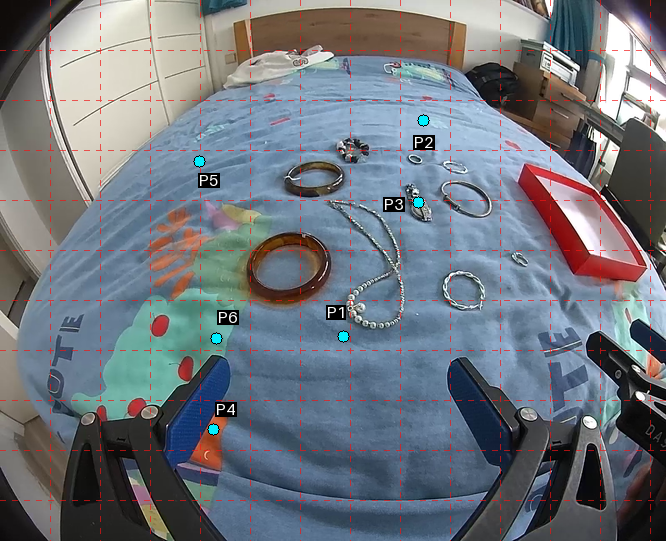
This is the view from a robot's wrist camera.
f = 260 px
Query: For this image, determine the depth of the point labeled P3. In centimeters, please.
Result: 27.5 cm
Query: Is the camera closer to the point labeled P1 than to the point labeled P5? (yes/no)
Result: yes
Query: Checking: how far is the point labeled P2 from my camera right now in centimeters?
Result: 48.1 cm
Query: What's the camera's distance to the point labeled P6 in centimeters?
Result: 18.6 cm
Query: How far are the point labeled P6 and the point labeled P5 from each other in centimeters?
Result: 34.8 cm
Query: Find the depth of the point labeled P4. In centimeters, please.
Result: 14.6 cm
